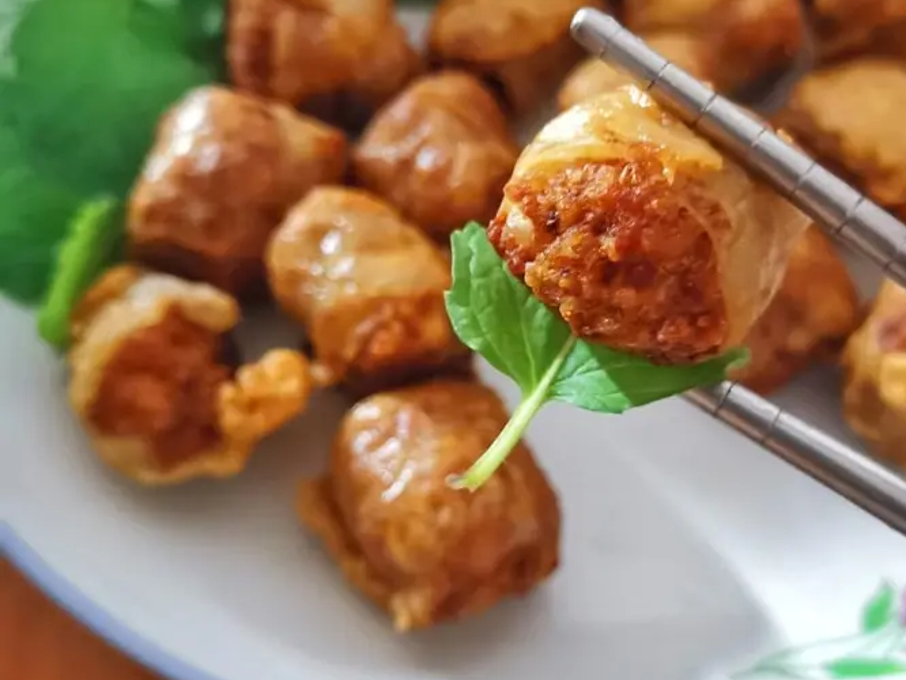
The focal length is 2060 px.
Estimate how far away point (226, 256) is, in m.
0.336
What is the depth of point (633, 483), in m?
0.334
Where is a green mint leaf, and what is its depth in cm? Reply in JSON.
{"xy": [631, 378], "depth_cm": 25.3}
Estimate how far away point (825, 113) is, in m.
0.353
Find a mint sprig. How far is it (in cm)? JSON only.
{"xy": [547, 351], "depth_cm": 26.1}
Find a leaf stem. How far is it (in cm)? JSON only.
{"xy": [514, 425], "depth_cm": 26.1}
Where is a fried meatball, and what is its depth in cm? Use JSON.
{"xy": [644, 231], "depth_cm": 24.4}
